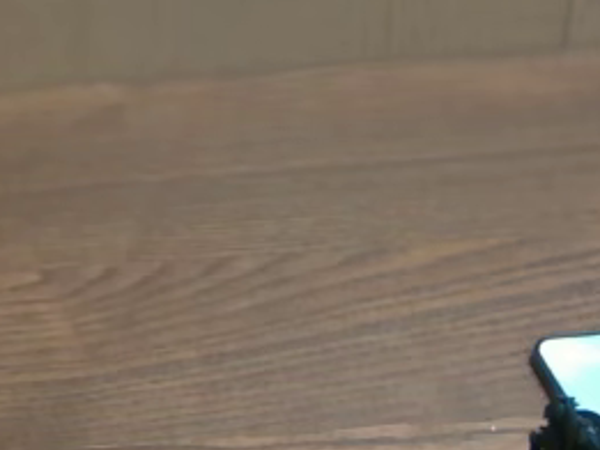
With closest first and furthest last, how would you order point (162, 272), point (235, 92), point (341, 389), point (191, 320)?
point (341, 389) → point (191, 320) → point (162, 272) → point (235, 92)

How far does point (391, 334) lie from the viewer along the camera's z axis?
0.357 m

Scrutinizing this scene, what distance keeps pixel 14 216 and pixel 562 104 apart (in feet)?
1.258

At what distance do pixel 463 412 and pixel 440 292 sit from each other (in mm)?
75

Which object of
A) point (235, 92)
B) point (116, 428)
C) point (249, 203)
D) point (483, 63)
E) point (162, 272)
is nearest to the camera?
point (116, 428)

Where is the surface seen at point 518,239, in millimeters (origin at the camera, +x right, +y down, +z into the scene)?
(114, 7, 419)

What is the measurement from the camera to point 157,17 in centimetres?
57.8

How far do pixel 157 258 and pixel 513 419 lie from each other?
191mm

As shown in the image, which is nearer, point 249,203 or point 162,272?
point 162,272

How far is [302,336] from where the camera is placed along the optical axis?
354mm

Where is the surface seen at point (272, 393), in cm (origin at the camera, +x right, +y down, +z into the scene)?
(-1.3, 7.2, 32.5)

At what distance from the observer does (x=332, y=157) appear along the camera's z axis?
0.492 metres

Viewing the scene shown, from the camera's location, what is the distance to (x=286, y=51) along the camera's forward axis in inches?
23.97

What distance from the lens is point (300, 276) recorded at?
0.390m

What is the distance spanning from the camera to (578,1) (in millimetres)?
625

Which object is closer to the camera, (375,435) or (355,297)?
(375,435)

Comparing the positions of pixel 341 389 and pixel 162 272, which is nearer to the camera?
pixel 341 389

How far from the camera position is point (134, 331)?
35.4 centimetres

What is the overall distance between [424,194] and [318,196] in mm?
62

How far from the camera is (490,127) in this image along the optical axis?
20.66 inches

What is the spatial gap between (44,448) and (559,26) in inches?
20.71

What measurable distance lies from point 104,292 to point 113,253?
0.034 m

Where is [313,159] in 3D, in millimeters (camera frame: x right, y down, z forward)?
(7, -43, 490)
